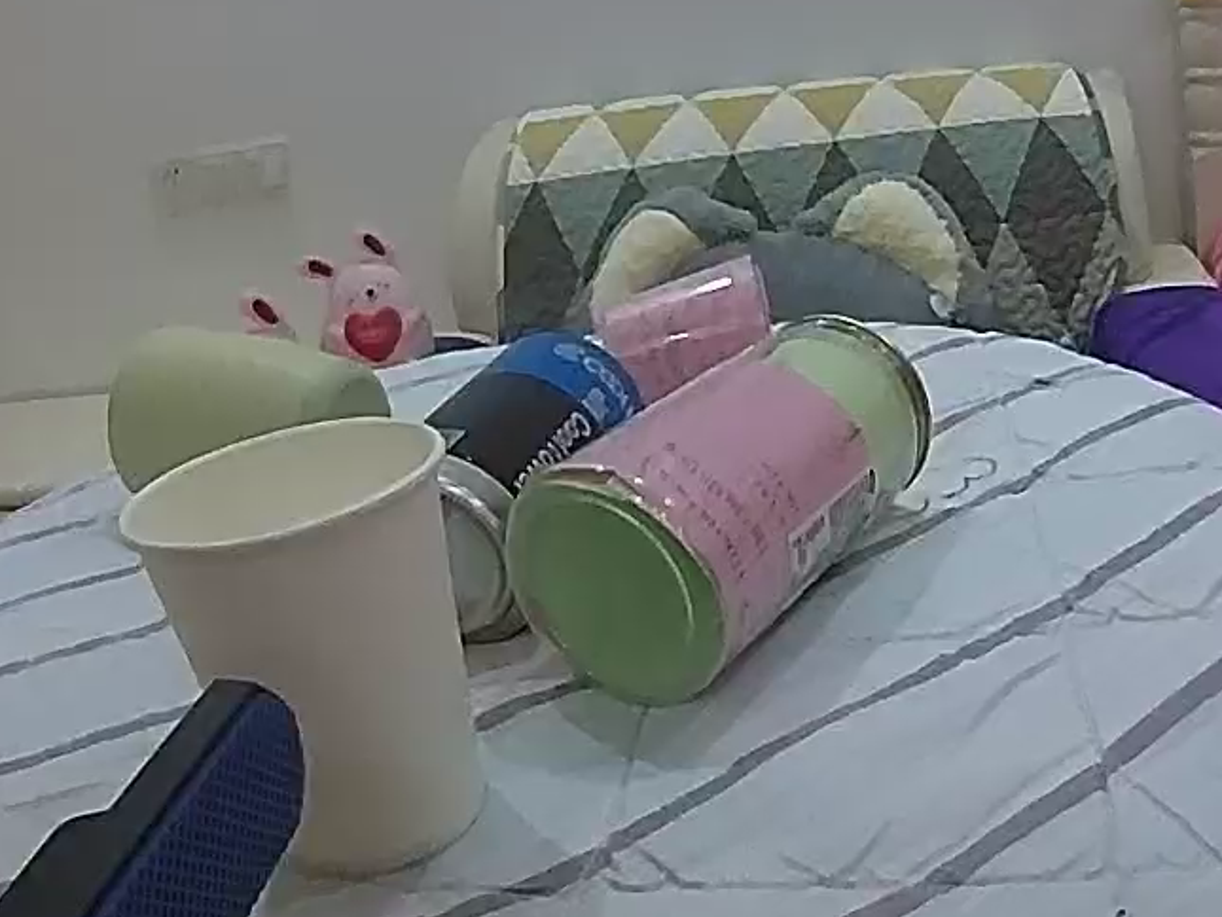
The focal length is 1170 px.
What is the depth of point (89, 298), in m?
1.57
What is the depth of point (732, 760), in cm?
25.8
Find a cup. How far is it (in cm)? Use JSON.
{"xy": [292, 557], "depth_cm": 20.1}
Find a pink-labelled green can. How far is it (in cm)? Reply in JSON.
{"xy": [671, 540], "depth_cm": 26.8}
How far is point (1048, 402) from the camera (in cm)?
45.9
